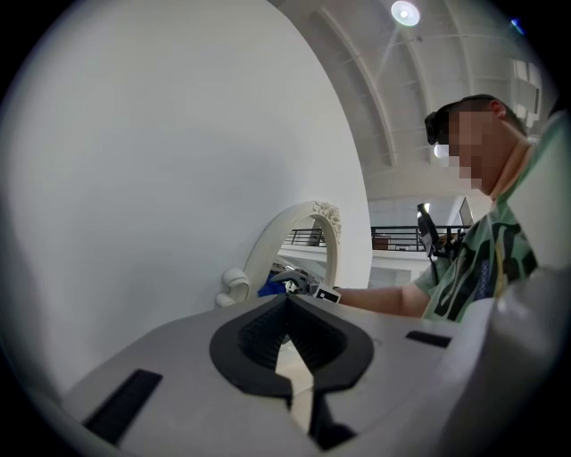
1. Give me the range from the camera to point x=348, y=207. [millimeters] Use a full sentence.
Point x=348, y=207 has a depth from the camera of 933 mm.
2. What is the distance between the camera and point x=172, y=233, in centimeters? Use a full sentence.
The distance between the lens and point x=172, y=233 is 21.8 cm.
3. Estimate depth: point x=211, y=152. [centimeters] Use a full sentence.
In camera coordinates, point x=211, y=152 has a depth of 26.6 cm.
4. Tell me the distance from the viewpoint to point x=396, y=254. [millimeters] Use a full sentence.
From where the picture was taken, point x=396, y=254 is about 3072 mm away.
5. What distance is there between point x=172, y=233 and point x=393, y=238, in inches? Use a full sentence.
The distance from point x=172, y=233 to point x=393, y=238 is 203.0 in.
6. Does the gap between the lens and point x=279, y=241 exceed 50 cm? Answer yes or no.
no
